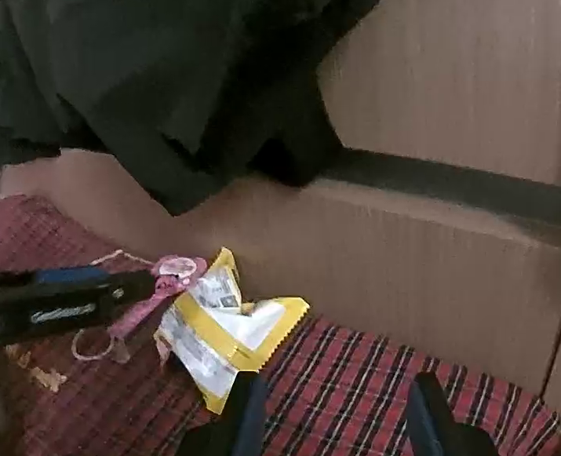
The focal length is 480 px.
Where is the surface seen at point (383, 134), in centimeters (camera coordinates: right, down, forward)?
(4.7, -4.4, 21.8)

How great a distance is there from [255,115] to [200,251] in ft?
0.580

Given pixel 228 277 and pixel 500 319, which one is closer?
pixel 500 319

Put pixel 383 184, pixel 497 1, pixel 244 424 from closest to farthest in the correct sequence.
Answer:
pixel 244 424 → pixel 497 1 → pixel 383 184

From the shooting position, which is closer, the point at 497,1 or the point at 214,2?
the point at 497,1

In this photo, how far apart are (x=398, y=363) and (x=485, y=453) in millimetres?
189

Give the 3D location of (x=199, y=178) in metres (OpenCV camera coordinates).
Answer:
(-0.041, -0.025, 0.241)

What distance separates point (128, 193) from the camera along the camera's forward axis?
0.388 meters

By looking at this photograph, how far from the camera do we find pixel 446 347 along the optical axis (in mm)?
258

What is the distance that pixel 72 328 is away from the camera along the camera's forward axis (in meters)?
0.219

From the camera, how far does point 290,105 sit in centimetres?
20.5

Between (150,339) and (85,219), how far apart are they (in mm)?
199

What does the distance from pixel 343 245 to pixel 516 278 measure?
0.324 ft

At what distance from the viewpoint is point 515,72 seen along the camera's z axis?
0.539ft

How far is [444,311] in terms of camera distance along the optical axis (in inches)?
9.74

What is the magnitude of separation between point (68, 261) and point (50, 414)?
0.610ft

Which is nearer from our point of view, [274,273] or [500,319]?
[500,319]

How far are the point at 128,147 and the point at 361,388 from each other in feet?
0.603

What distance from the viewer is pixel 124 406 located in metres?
0.277

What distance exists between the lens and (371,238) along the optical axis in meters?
0.255

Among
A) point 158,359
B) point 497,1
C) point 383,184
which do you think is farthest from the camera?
point 158,359

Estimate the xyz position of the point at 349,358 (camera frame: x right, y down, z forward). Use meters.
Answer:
(0.040, 0.077, 0.277)

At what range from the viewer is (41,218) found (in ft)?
1.607
